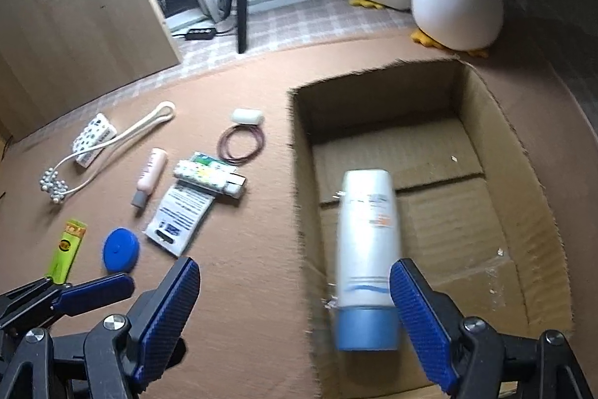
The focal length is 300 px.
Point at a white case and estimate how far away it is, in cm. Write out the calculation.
Location: (246, 117)
Endpoints: (230, 117), (264, 117)
Span in the image = 264 - 230 = 34 px
Actual span ≈ 3.9 cm
Depth = focal length · actual span / span in the image = 300 · 3.9 / 34 = 34.4 cm
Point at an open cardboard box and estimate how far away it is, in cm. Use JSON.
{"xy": [538, 194], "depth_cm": 16.2}
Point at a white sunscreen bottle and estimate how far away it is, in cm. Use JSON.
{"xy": [366, 249], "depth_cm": 20.3}
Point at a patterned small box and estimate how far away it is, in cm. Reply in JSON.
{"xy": [93, 140], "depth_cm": 37.3}
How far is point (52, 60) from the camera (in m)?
0.41
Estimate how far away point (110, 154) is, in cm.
38.2
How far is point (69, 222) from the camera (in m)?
0.33
